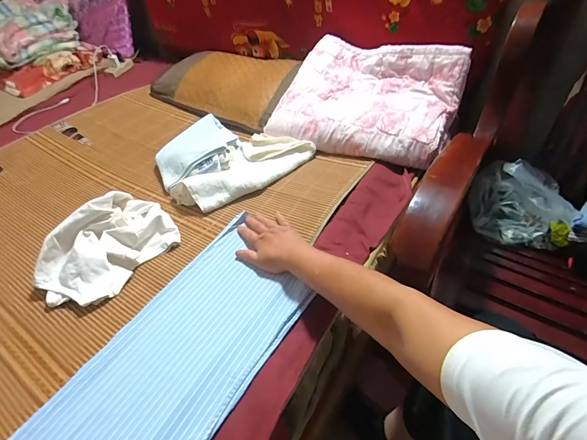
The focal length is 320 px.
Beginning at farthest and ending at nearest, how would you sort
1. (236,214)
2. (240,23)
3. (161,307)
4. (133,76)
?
1. (133,76)
2. (240,23)
3. (236,214)
4. (161,307)

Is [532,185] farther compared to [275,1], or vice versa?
[275,1]

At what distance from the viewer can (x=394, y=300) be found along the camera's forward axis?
364mm

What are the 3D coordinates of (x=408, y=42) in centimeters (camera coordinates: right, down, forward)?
(31.2, -48.2, 88.4)

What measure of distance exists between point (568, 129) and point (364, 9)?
598 millimetres

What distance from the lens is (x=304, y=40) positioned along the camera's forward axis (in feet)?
3.431

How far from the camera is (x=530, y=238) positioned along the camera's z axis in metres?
0.744

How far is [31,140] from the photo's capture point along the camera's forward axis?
998mm

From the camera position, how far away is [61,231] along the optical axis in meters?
0.594

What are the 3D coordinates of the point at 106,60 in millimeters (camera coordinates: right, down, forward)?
(-827, -705, 1436)

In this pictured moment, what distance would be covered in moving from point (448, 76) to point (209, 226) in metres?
0.667

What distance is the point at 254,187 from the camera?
2.448 feet

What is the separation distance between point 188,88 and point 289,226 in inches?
30.38

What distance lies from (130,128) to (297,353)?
92.2 centimetres

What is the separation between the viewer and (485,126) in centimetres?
78.0

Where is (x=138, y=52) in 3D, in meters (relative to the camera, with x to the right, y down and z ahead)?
(-0.727, -0.790, 1.528)

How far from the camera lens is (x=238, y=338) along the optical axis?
496mm

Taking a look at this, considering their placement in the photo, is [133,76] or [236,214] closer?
[236,214]

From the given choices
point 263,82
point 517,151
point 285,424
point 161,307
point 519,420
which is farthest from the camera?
point 263,82

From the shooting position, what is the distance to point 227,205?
739 millimetres

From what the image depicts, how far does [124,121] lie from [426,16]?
0.952 meters

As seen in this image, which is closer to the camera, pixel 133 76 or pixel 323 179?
pixel 323 179

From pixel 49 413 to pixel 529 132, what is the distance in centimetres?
112.9
